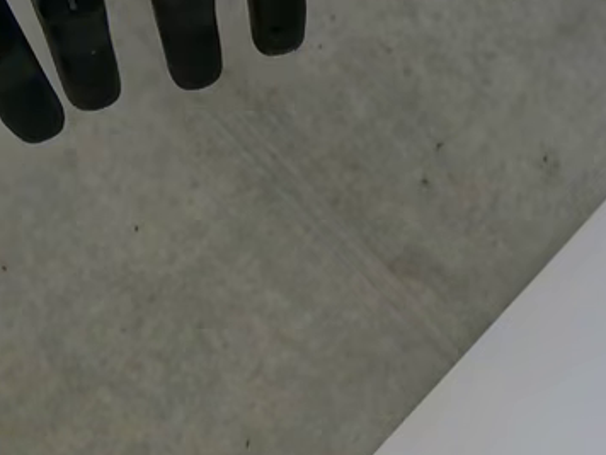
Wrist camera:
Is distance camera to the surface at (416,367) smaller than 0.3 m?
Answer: no
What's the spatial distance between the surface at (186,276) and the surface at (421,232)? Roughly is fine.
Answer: About 0.24 m apart.
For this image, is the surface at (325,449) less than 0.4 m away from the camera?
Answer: no
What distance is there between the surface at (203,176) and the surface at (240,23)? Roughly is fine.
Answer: Roughly 0.15 m.
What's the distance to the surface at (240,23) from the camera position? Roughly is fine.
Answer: The depth is 0.65 m.
